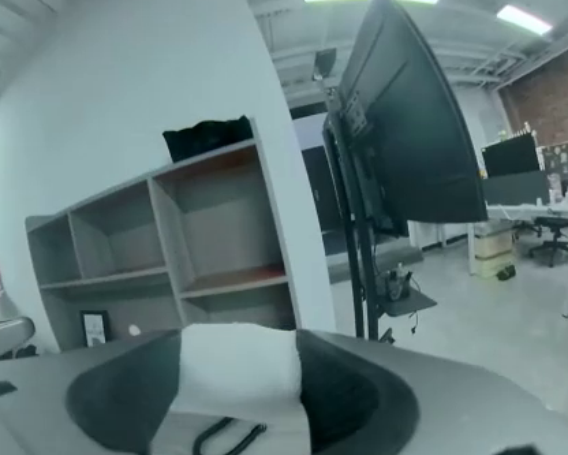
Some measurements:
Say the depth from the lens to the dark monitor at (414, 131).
57.1 centimeters
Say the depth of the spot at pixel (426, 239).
336.5 centimeters
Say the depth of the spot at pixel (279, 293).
54.6 centimeters
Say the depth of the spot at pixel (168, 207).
44.4 centimeters
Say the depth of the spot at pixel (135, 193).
45.1 centimeters
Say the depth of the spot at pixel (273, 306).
54.9 centimeters
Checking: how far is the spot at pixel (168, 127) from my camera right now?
50.0 centimeters
